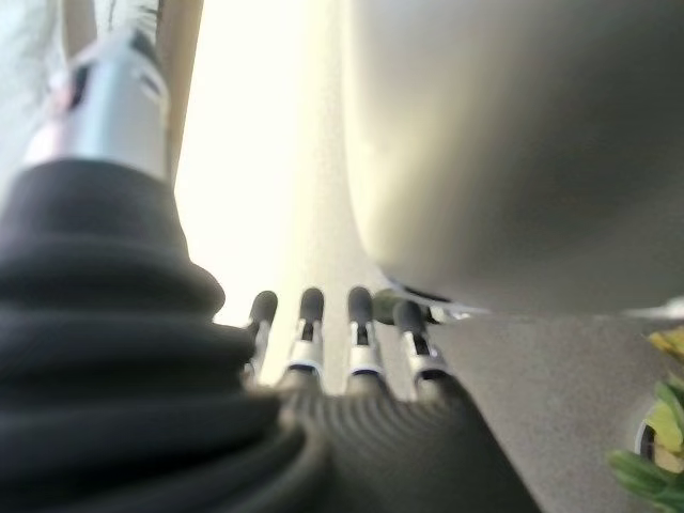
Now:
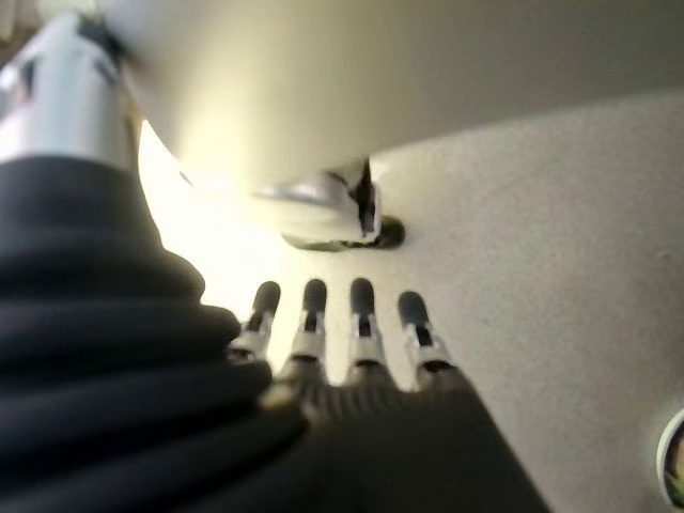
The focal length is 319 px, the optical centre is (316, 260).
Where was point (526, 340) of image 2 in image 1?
[485, 337]
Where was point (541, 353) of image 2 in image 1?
[501, 348]
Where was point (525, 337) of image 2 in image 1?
[484, 334]
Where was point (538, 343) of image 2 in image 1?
[497, 339]
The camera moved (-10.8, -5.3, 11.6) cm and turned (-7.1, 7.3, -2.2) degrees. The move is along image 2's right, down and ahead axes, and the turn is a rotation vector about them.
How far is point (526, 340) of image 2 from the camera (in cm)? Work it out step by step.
Match in image 1: (485, 337)
Lens distortion: small
Without the rotation = (485, 337) rotated by (7.1, -7.3, 2.2) degrees = (431, 298)
Shift in x = 431 - 526 = -95 px
Pixels from centre = 431 - 316 = 115 px
Depth = (focal length * move right - pixels from centre * move ahead) / shift = (319 * (-10.8) - 115 * 11.6) / (-95) = (-3445.2 - 1334) / (-95) = -4779.2 / (-95) = 50.3 cm
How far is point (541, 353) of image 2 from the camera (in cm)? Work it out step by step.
Match in image 1: (501, 348)
Lens distortion: small
Without the rotation = (501, 348) rotated by (7.1, -7.3, 2.2) degrees = (444, 308)
Shift in x = 444 - 541 = -97 px
Pixels from centre = 444 - 316 = 128 px
Depth = (focal length * move right - pixels from centre * move ahead) / shift = (319 * (-10.8) - 128 * 11.6) / (-97) = (-3445.2 - 1484.8) / (-97) = -4930 / (-97) = 50.8 cm
